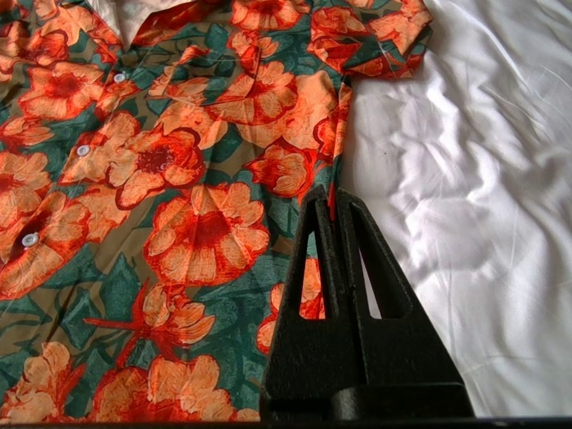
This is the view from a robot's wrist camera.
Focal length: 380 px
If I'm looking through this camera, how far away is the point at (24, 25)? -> ~53.6 cm
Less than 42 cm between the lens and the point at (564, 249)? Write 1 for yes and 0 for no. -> 1
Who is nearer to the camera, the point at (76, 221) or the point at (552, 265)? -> the point at (552, 265)
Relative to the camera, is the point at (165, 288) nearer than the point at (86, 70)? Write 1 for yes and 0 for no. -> 1
